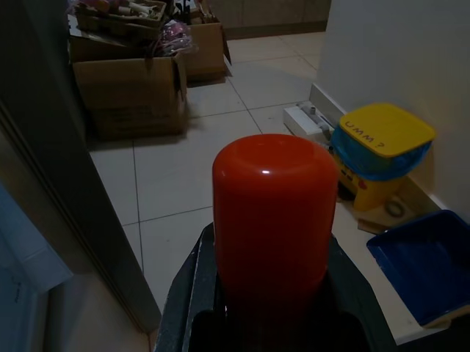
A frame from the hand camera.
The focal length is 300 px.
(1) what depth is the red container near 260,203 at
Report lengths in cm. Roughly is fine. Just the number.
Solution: 6
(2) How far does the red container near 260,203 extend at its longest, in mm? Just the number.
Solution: 41
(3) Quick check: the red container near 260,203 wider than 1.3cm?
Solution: Yes.
